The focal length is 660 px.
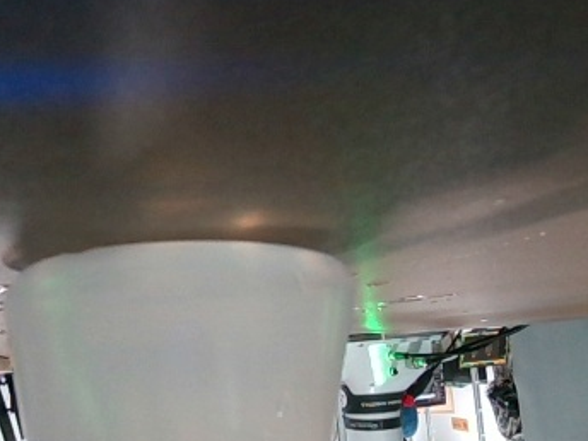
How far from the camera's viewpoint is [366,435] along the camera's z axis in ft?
4.177

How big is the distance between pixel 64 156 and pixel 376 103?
3.2 centimetres

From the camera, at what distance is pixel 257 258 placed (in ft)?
0.343

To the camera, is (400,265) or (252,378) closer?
(252,378)

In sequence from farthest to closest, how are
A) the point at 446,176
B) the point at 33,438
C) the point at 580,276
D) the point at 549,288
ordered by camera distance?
the point at 549,288, the point at 580,276, the point at 33,438, the point at 446,176

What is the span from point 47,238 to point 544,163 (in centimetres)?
7.4

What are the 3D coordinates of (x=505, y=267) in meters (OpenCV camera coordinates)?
(0.069, 0.016, 0.222)

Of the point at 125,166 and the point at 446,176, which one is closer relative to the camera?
the point at 125,166

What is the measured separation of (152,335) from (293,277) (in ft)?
0.080

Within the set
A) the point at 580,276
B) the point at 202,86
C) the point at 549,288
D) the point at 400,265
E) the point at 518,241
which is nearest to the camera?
the point at 202,86

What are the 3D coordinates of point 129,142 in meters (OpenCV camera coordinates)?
(-0.016, -0.008, 0.065)

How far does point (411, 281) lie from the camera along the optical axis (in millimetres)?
241

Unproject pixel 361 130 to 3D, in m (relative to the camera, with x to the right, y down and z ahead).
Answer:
(0.007, -0.009, 0.070)

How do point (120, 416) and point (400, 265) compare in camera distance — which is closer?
point (120, 416)

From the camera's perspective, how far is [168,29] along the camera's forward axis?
47mm

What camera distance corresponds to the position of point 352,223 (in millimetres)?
114

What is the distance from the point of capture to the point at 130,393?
10.1 cm

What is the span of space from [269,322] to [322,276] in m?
0.015

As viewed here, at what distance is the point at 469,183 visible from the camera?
0.322ft

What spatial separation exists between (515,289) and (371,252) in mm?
196

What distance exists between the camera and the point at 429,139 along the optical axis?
0.076 m

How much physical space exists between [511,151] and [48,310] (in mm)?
77

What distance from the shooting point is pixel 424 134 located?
0.074 metres
